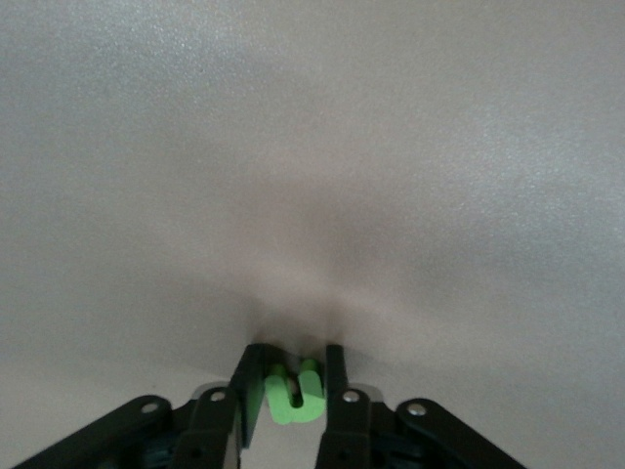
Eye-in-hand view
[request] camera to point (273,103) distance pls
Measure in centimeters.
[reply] Roughly 13.2 cm.
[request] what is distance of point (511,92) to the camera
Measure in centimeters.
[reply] Point (511,92) sits about 12.8 cm away.
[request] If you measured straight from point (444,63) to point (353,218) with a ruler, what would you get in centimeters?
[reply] Roughly 6.1 cm in a straight line.
